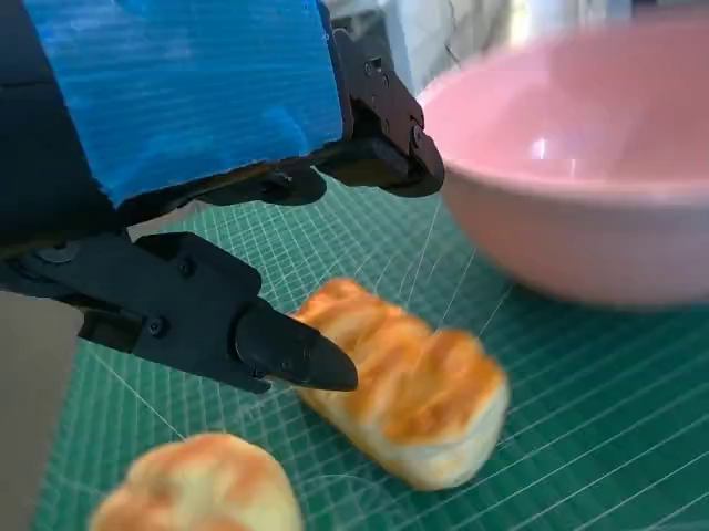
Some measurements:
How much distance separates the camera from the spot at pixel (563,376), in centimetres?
Maybe 19.6cm.
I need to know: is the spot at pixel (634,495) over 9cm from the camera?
yes
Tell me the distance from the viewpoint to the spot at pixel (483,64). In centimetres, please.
That's 27.7cm.
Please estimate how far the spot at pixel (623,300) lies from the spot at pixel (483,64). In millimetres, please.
About 176mm apart.
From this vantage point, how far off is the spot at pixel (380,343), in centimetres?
That's 17.9cm.
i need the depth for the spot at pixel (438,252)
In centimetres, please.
Approximately 29.0cm.
